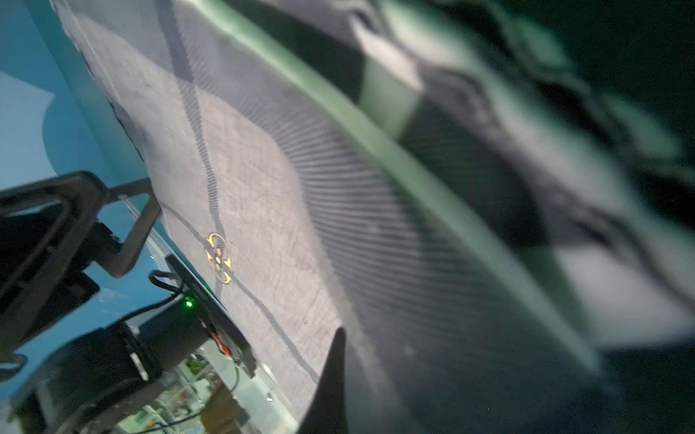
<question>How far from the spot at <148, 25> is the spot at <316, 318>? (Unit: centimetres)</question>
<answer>Close to 13.1 centimetres.</answer>
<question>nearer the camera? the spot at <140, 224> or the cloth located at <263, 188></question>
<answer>the cloth located at <263, 188></answer>
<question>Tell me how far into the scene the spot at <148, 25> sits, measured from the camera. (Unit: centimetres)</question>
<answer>Roughly 9.2 centimetres from the viewpoint.</answer>
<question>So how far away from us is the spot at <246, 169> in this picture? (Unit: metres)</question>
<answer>Depth: 0.097 metres.</answer>
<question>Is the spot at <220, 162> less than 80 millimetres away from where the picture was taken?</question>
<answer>No.</answer>
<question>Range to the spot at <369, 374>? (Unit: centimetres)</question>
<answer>About 9.3 centimetres from the camera.</answer>
